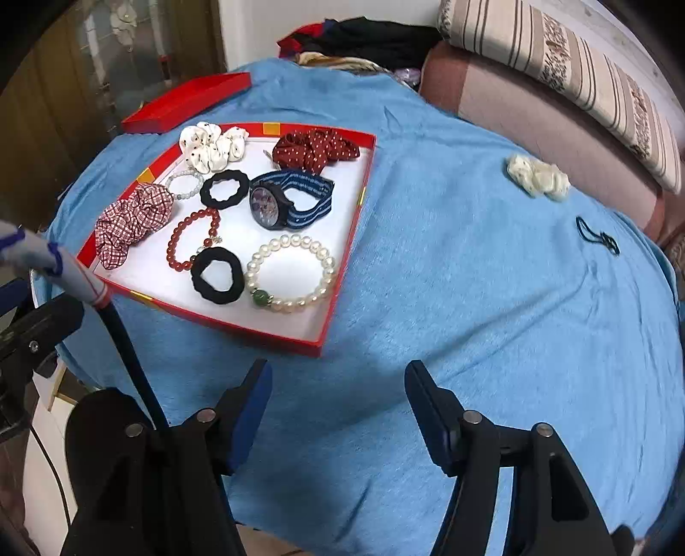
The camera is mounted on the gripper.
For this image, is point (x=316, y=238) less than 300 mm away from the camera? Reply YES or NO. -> YES
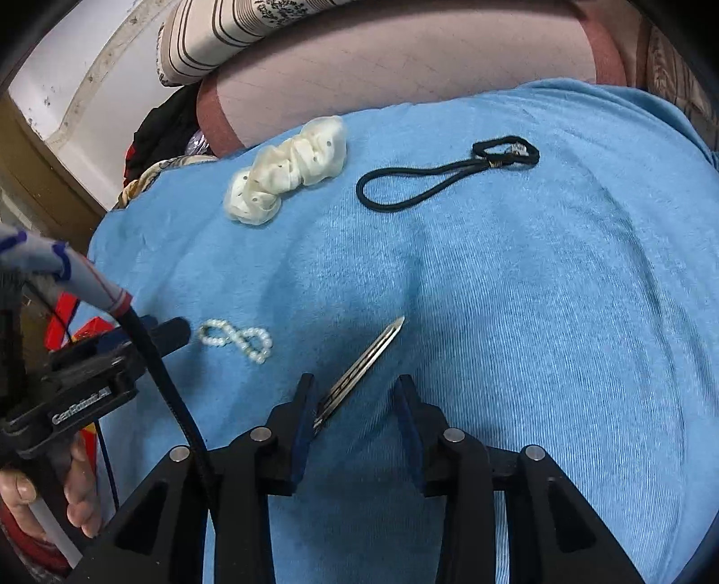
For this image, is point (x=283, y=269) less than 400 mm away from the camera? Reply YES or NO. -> YES
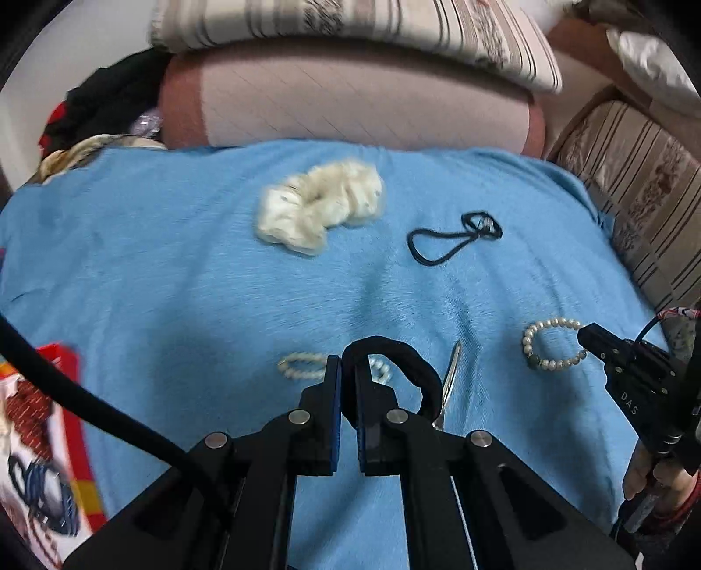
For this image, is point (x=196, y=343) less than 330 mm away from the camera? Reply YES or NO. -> YES
